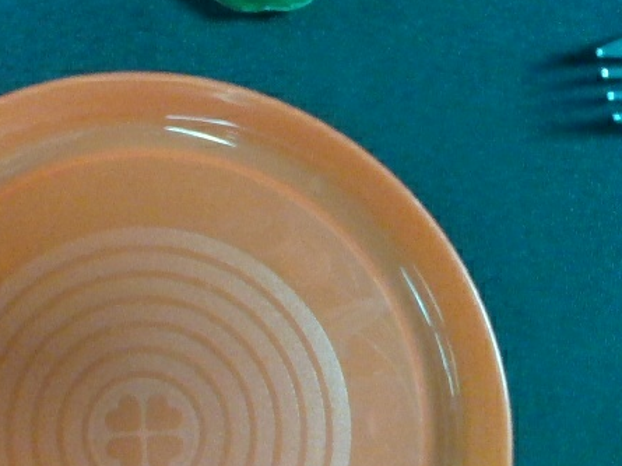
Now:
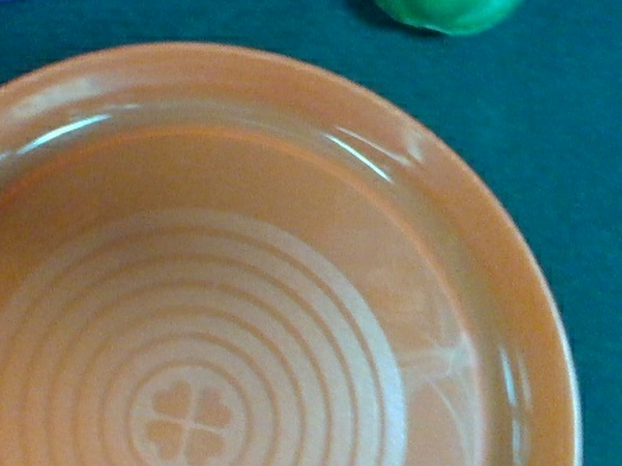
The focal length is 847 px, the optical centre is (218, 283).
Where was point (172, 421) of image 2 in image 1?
[128, 435]
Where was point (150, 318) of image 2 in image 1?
[83, 344]
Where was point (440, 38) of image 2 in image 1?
[282, 15]
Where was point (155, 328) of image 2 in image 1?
[90, 352]
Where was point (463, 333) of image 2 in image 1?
[374, 280]
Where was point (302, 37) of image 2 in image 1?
[154, 47]
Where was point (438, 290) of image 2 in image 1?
[340, 247]
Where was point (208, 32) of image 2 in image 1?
[67, 66]
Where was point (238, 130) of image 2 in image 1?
[117, 149]
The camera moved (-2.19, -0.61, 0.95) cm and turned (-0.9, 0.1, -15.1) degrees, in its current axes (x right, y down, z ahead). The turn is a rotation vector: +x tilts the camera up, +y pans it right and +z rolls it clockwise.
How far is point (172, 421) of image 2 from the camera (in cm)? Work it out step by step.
Match in image 1: (128, 435)
Lens distortion: small
Without the rotation = (128, 435) rotated by (0.9, -0.1, 15.1) degrees = (92, 393)
Shift in x = 92 - 172 = -80 px
Pixels from centre = 92 - 218 = -126 px
Depth = (focal length * move right - pixels from centre * move ahead) / shift = (847 * (-2.19) - (-126) * 0.95) / (-80) = (-1854.93 - (-119.7)) / (-80) = -1735.23 / (-80) = 21.7 cm
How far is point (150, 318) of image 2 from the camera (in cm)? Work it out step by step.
Match in image 1: (83, 344)
Lens distortion: small
Without the rotation = (83, 344) rotated by (0.9, -0.1, 15.1) degrees = (72, 293)
Shift in x = 72 - 150 = -78 px
Pixels from centre = 72 - 218 = -146 px
Depth = (focal length * move right - pixels from centre * move ahead) / shift = (847 * (-2.19) - (-146) * 0.95) / (-78) = (-1854.93 - (-138.7)) / (-78) = -1716.23 / (-78) = 22.0 cm
